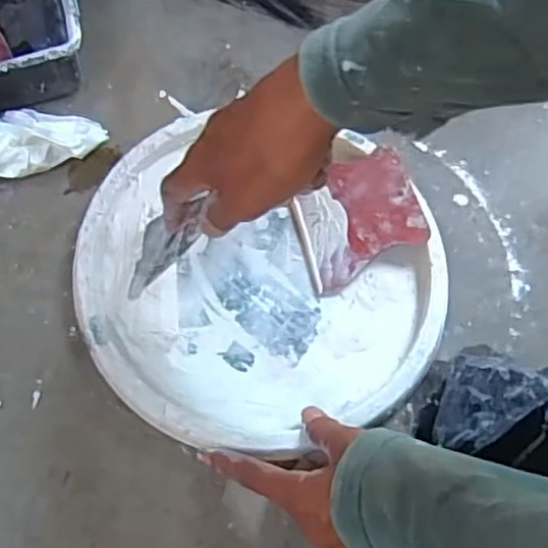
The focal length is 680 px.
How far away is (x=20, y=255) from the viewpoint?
0.546 meters

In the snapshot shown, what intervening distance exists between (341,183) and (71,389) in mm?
281

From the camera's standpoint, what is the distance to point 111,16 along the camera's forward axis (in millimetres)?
645

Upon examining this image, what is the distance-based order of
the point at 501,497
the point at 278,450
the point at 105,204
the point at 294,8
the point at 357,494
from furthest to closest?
the point at 294,8 > the point at 105,204 > the point at 278,450 > the point at 357,494 > the point at 501,497

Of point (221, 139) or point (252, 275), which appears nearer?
point (221, 139)

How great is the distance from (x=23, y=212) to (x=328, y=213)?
260 mm

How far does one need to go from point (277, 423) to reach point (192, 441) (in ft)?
0.222

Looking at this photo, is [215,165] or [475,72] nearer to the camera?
[475,72]

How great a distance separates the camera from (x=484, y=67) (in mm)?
304

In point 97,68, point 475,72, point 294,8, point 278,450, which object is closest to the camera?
point 475,72

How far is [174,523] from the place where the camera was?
1.598 feet

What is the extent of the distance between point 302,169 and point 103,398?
10.41 inches

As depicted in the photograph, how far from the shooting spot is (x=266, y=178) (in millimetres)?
367

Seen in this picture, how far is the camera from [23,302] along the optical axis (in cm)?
53.2

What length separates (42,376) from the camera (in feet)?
1.684

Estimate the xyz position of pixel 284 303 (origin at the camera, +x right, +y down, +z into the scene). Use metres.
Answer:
(0.008, 0.024, 0.554)

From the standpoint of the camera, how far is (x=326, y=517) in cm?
42.8

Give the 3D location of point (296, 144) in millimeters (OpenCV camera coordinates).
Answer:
(11, -66, 346)

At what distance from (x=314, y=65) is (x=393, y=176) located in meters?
0.272

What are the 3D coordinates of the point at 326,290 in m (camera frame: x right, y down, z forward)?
(0.042, 0.014, 0.560)

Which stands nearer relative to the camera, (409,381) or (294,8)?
(409,381)

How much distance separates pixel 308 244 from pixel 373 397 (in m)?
0.137

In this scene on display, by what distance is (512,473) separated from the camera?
39.4 centimetres
